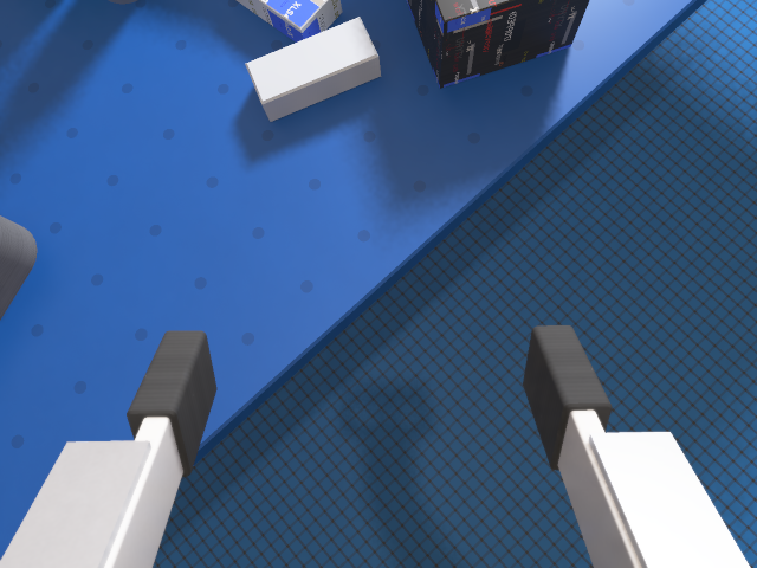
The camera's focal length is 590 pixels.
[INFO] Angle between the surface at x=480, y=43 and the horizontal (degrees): 90 deg
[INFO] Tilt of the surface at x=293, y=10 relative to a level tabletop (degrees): 0 deg
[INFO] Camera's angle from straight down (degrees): 14 deg
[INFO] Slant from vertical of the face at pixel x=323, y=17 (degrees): 0 deg
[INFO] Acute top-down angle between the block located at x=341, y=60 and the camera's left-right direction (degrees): 23 deg
